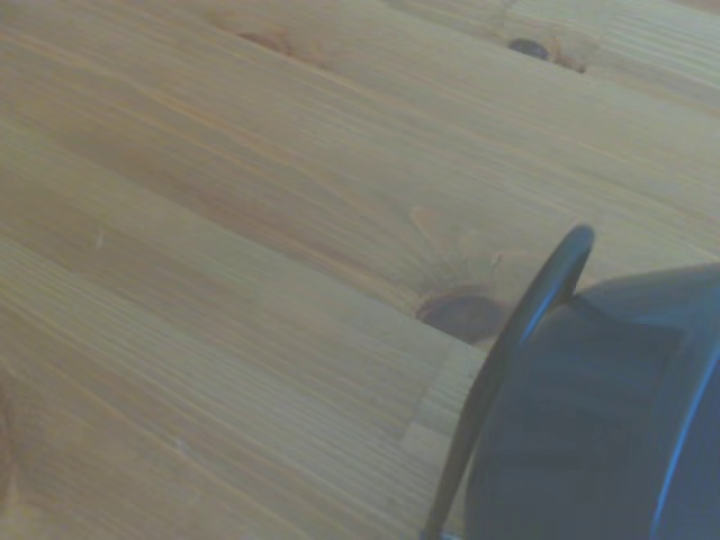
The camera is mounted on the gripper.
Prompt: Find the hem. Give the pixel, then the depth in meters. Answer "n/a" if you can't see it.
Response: n/a

